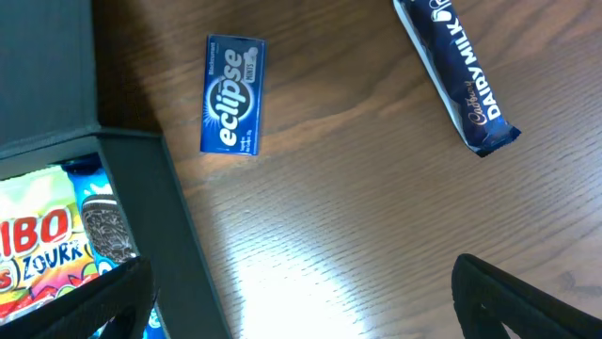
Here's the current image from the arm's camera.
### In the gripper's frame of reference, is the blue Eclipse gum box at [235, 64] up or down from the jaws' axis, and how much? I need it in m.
0.050 meters up

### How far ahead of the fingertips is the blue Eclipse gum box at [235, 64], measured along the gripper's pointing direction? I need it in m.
0.138 meters

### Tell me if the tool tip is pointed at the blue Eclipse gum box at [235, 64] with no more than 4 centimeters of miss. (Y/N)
N

